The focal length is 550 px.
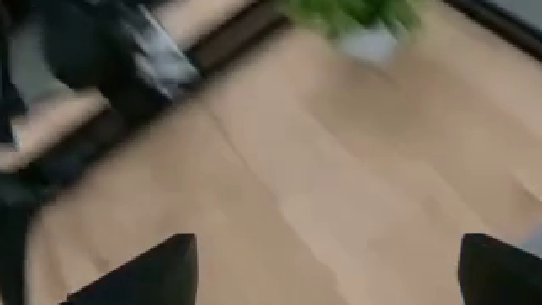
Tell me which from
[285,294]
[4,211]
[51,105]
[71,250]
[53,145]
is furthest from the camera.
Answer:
[51,105]

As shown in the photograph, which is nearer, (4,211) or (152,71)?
(4,211)

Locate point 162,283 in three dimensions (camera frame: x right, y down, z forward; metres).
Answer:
(-0.016, 0.020, 0.082)

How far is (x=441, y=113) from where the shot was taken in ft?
1.813

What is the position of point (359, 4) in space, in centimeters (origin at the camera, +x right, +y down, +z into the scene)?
(8.3, -14.0, 51.7)

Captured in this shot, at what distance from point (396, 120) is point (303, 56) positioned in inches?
6.20

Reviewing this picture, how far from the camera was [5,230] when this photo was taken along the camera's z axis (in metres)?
0.325

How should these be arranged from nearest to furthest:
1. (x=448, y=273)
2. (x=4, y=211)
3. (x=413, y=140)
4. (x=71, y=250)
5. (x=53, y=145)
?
(x=4, y=211), (x=448, y=273), (x=413, y=140), (x=71, y=250), (x=53, y=145)

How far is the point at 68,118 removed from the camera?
2.429 ft

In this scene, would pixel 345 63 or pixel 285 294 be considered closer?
pixel 285 294

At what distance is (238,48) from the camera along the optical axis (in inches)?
27.61

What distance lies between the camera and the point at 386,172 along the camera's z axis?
0.537m

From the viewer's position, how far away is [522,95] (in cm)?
53.1

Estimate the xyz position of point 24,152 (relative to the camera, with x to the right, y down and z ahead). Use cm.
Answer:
(-33.4, 0.0, 73.6)

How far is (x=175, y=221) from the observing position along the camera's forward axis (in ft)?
1.953

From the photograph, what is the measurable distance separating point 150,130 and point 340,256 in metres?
0.311

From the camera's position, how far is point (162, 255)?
0.093 m

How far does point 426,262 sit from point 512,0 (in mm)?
1433

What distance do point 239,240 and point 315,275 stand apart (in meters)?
0.093

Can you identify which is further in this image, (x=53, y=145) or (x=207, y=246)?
(x=53, y=145)

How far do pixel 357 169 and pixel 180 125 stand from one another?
0.789 ft

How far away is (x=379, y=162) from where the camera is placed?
54.6 centimetres

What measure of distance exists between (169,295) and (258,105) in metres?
0.569
